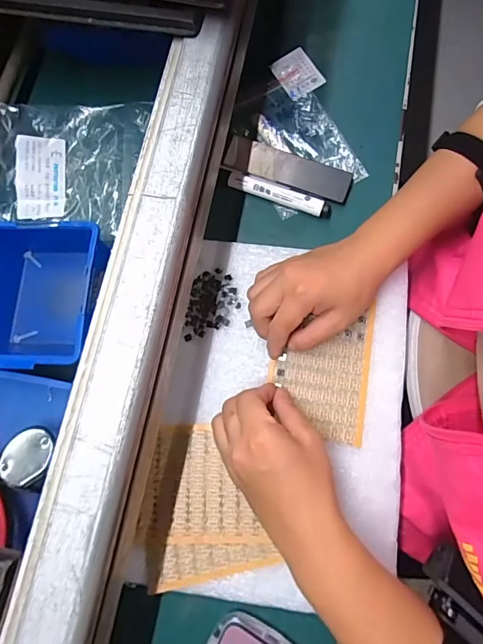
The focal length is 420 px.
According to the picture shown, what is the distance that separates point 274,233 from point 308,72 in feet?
0.622

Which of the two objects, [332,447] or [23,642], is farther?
[332,447]

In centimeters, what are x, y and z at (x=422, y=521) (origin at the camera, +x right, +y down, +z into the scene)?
(17.0, 17.3, 42.2)

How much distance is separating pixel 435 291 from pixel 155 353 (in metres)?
0.254

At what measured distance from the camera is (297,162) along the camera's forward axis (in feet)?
1.290

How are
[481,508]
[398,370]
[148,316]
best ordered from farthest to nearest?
1. [398,370]
2. [148,316]
3. [481,508]

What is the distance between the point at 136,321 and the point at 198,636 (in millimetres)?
262

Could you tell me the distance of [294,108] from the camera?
408 millimetres

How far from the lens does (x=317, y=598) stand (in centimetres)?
31.9

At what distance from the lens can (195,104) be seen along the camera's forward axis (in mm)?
301

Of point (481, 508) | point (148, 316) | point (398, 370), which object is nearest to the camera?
point (481, 508)

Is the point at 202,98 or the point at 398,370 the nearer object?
the point at 202,98

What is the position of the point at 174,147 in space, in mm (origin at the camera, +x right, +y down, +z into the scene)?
(-51, -136, 302)

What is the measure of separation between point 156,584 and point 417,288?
33.0 cm

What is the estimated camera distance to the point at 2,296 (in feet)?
1.439

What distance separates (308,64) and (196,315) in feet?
0.979

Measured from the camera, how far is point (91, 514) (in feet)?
0.976

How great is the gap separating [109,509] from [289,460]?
0.116m

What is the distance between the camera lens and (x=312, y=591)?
12.58 inches

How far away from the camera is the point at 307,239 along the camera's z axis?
0.394 meters

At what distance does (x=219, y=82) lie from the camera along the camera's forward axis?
0.306 metres

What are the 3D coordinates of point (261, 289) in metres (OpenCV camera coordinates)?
(0.018, -0.032, 0.351)

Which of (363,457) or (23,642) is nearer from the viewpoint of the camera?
(23,642)
